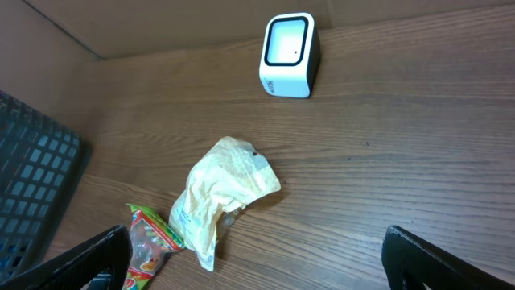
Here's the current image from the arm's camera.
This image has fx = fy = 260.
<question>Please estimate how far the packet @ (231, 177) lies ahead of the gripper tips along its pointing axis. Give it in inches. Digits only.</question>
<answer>10.5</answer>
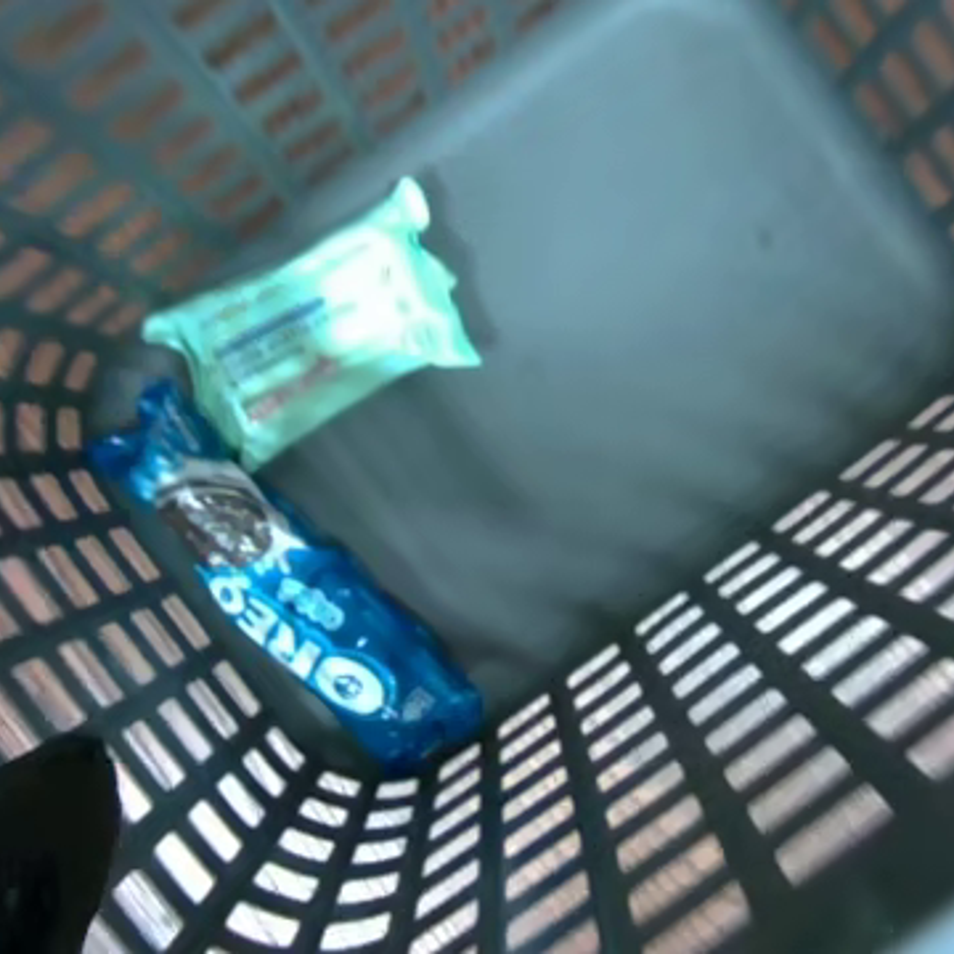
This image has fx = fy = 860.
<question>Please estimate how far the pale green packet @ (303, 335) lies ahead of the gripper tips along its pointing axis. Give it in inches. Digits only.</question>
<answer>10.5</answer>
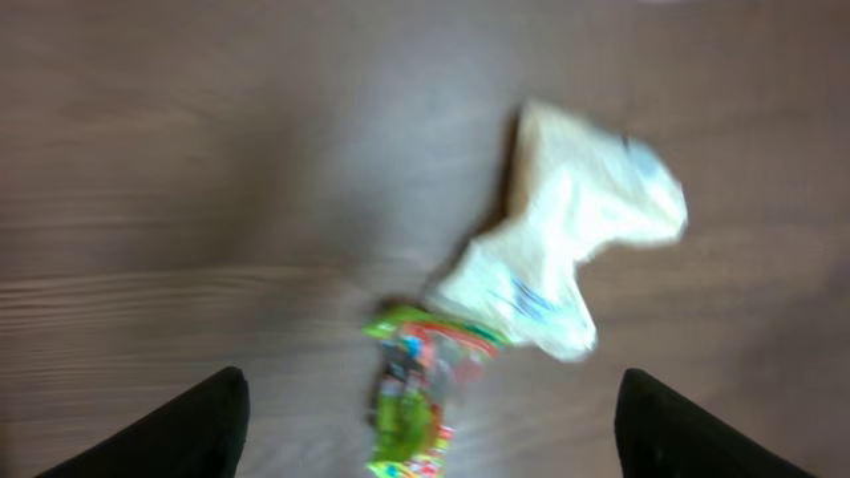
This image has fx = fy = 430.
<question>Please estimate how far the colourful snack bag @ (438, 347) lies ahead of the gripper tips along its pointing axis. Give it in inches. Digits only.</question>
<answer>8.6</answer>
